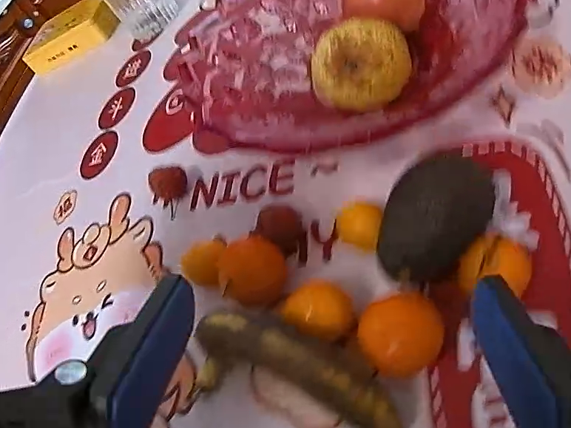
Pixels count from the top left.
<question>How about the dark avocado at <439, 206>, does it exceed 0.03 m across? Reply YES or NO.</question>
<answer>YES</answer>
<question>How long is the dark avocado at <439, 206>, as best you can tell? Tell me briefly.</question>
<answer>Approximately 0.074 m.</answer>
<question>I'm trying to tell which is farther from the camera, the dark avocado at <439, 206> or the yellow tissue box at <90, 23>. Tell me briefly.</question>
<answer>The yellow tissue box is more distant.</answer>
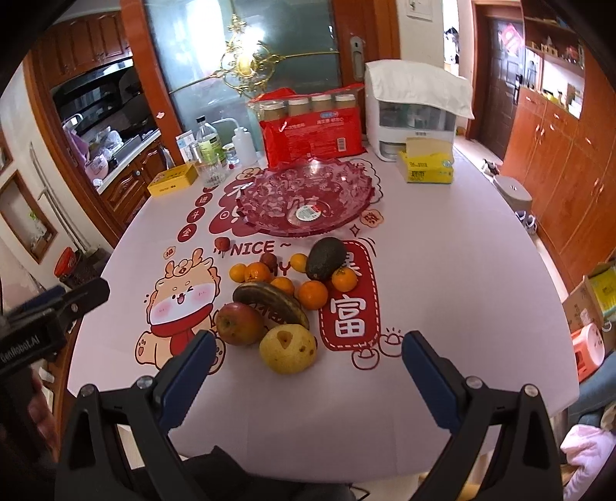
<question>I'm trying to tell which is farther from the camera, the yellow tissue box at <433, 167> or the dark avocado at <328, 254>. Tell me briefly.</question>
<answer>The yellow tissue box is more distant.</answer>
